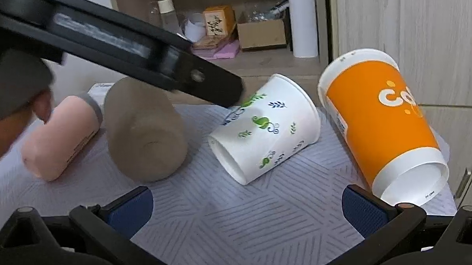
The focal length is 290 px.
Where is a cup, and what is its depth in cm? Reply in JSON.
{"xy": [277, 121], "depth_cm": 23.3}
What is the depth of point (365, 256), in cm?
6.1
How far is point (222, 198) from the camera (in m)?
0.244
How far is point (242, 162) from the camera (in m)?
0.224
